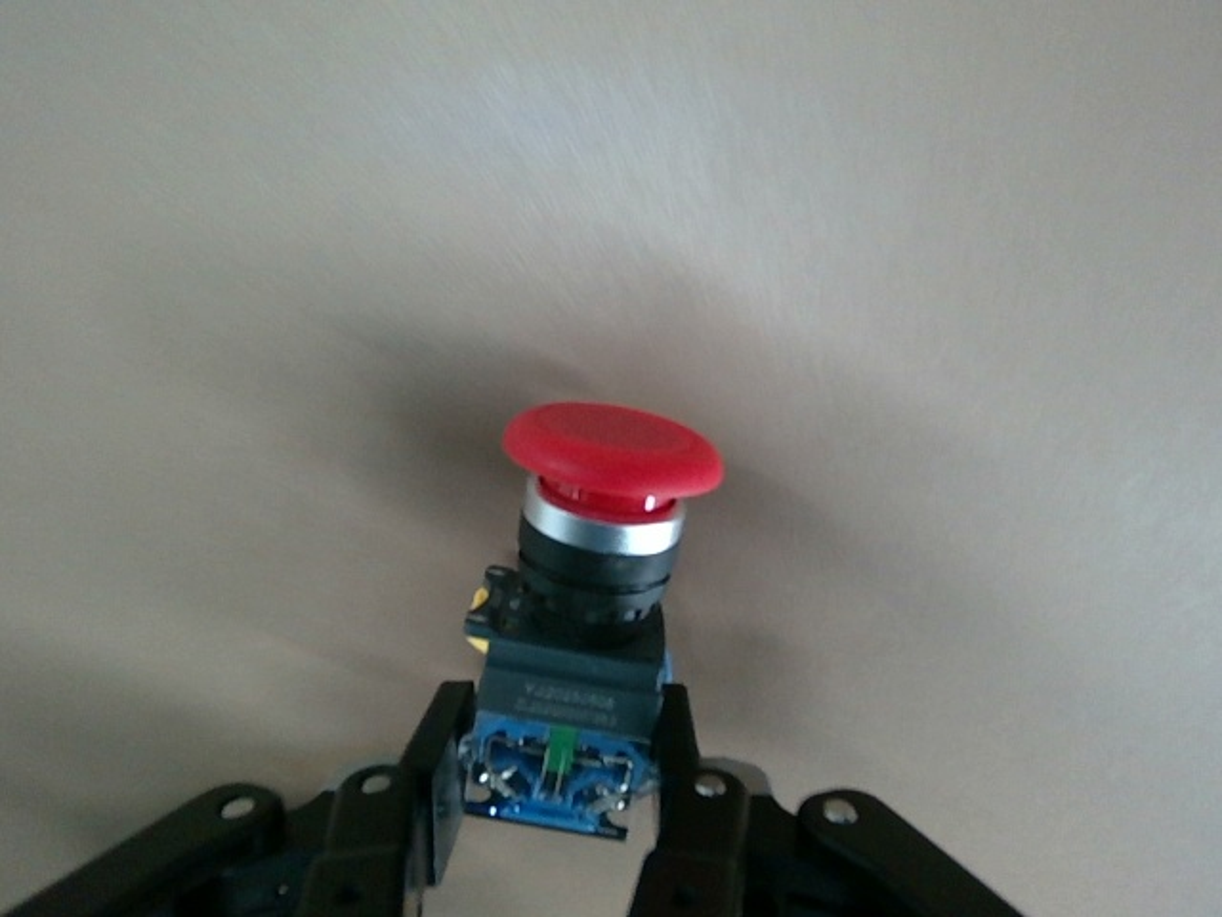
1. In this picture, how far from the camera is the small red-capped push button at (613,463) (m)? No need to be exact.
approximately 0.12m
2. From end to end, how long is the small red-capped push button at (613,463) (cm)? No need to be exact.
approximately 4cm
